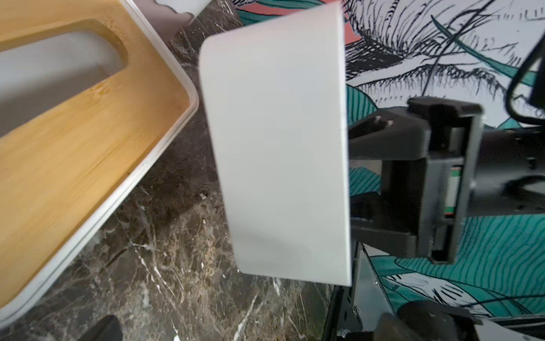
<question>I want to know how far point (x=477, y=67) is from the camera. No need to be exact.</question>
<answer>0.46m.</answer>
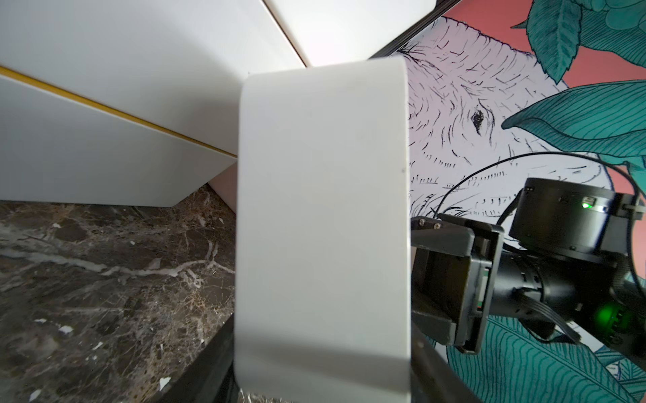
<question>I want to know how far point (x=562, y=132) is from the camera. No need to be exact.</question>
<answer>0.50m.</answer>
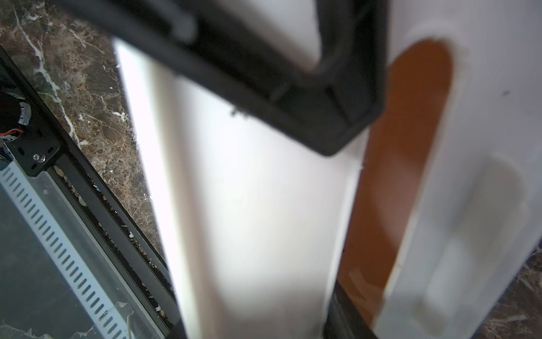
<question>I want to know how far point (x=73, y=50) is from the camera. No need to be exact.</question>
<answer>0.32m.</answer>
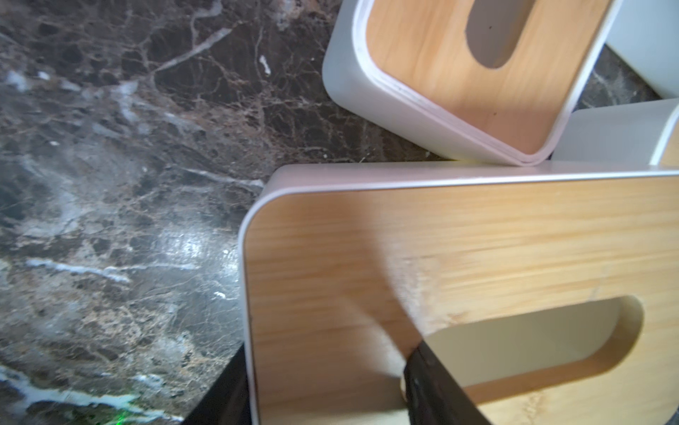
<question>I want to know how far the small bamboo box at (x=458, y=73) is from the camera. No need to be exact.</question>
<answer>0.11m.</answer>
